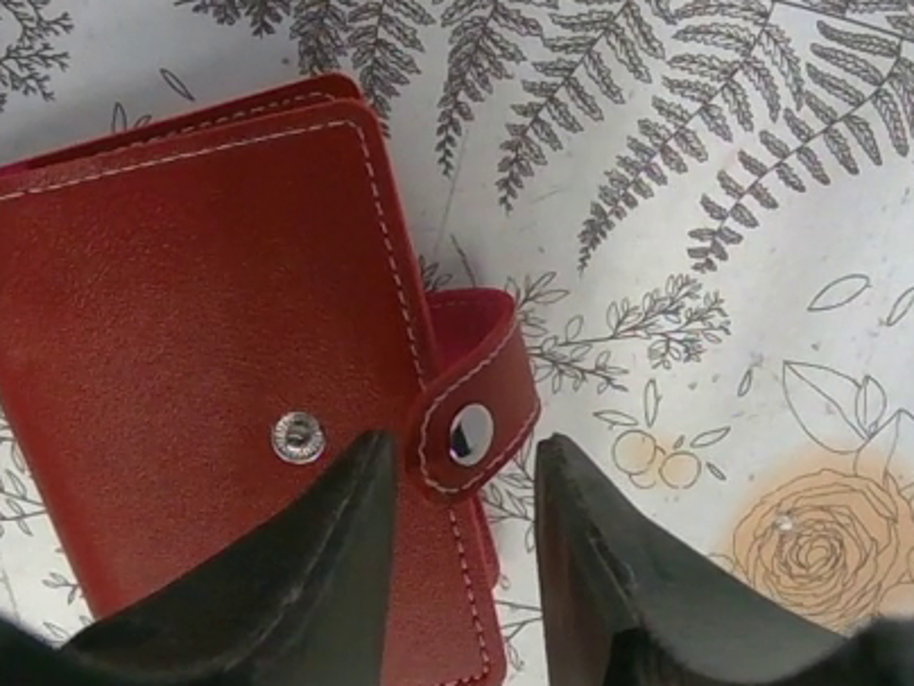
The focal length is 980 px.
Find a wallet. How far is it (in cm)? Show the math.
Position in the image: (209, 327)
Endpoints: (40, 488), (522, 348)
Apparent size = √((522 - 40)² + (488 - 348)²) = 502 px
Real size ≈ 8.6 cm
Depth = focal length · real size / apparent size = 980 · 8.6 / 502 = 16.8 cm
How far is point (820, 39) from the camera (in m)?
0.172
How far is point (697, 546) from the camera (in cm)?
20.2
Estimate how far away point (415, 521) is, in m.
0.160
